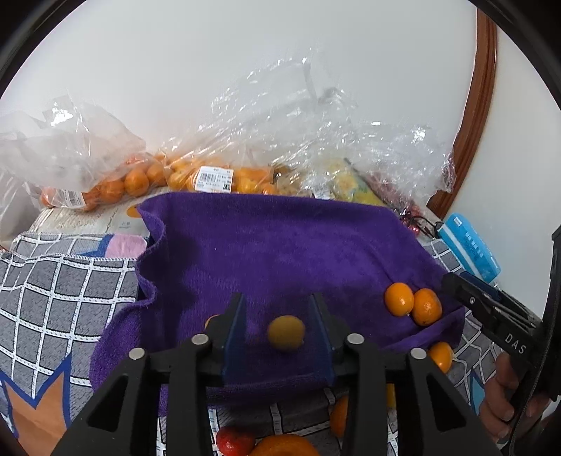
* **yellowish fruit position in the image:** (286, 332)
